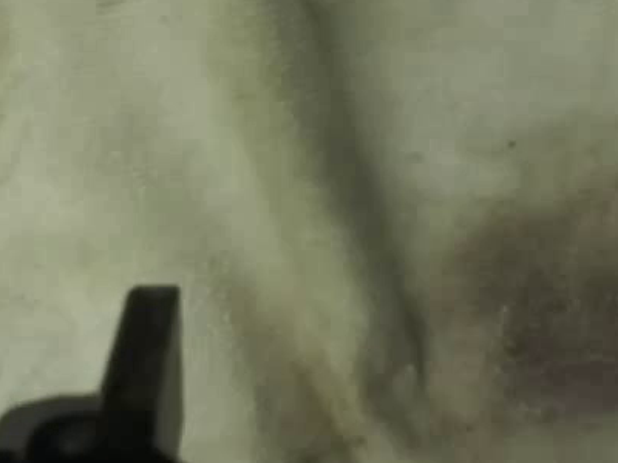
The estimated distance from the cloth at x=70, y=84 to the surface at x=609, y=307 is 0.150 m.
Looking through the camera, the cloth at x=70, y=84 is about 0.283 m away.
The surface at x=36, y=332 lies at a distance from the surface at x=138, y=47 of about 0.079 m.
The camera depth at the surface at x=170, y=201 is 0.290 m.
Relative to the camera, the surface at x=115, y=25 sits at a depth of 0.280 m.
The camera depth at the surface at x=609, y=307 is 0.298 m.
The depth of the surface at x=601, y=51 is 0.285 m.
The actual distance between the surface at x=115, y=25 and the surface at x=246, y=454 is close to 0.117 m.
